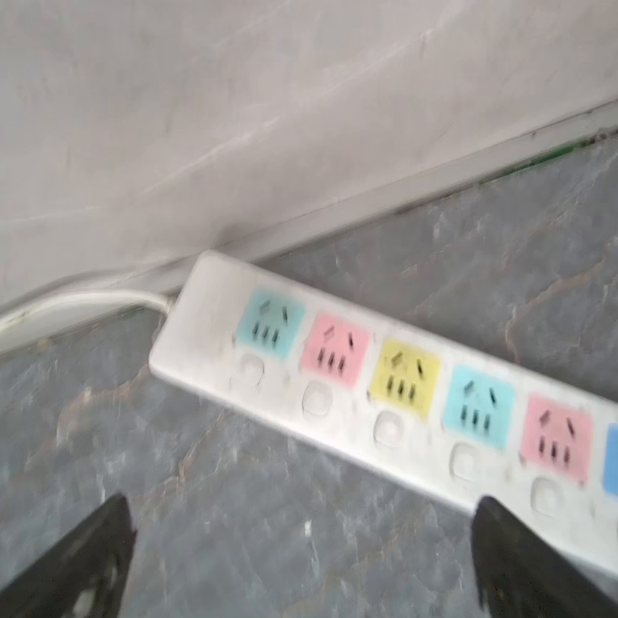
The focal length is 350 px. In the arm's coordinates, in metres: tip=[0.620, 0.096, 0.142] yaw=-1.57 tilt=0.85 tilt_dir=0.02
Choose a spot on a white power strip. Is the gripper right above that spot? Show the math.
White power strip: pixel (464, 426)
Spot straight below the gripper: (313, 486)
Gap right in the image ≈ 0.084 m
Gap up in the image ≈ 0.031 m
Image right, in the arm's axes = (cos(yaw), sin(yaw)) = (cos(-1.57), sin(-1.57)) = (0.001, -1.000)
Image up, in the arm's axes = (-sin(yaw), cos(yaw)) = (1.000, 0.001)
Move = gap right · image right + gap up · image up = 0.084 · (0.001, -1.000) + 0.031 · (1.000, 0.001) = (0.031, -0.084) m
Goal = tip + move = (0.620, 0.096) + (0.031, -0.084) = (0.651, 0.012) m
Distance to move = √(0.031² + (-0.084)²) = 0.090 m
Lined up (within 0.02 m)? 0.090 ≥ 0.02, so no
